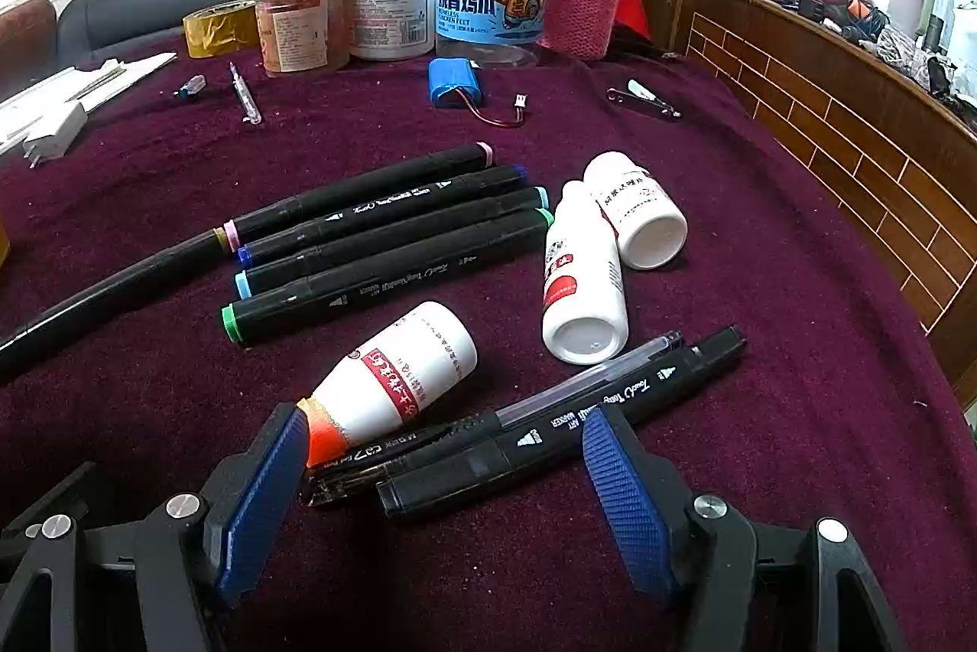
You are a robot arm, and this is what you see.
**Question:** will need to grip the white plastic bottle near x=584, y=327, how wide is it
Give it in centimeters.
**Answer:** 2.7 cm

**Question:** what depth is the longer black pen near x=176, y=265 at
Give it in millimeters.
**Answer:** 187 mm

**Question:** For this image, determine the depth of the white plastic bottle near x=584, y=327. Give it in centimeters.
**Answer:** 14.8 cm

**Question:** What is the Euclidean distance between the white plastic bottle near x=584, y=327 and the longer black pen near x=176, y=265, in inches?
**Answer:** 6.7 in

